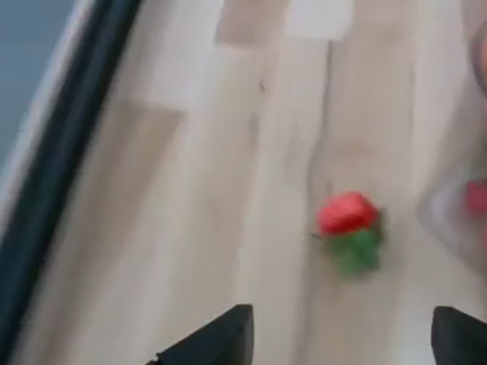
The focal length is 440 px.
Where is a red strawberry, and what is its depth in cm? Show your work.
Pixel: (347, 215)
Edge pixels: (318, 220), (373, 206)
Span in pixels = √((373 - 318)² + (220 - 206)²) = 57 px
True span ≈ 2.8 cm
Depth = focal length × true span / span in pixels = 440 × 2.8 / 57 = 21.6 cm
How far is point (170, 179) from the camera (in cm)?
24.7
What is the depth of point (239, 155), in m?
0.254
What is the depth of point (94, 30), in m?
0.264
